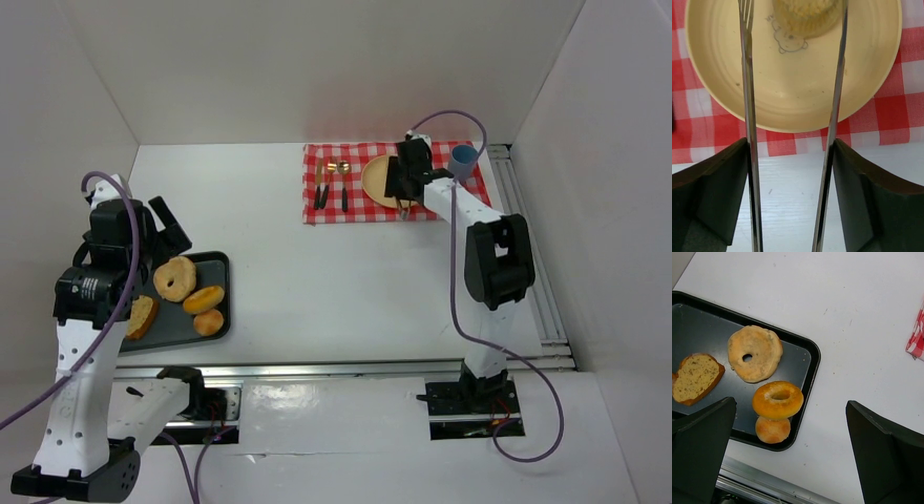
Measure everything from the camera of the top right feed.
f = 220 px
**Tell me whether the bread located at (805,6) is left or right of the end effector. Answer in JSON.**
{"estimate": "right"}

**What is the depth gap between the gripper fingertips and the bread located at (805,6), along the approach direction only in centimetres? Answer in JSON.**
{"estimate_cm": 10.8}

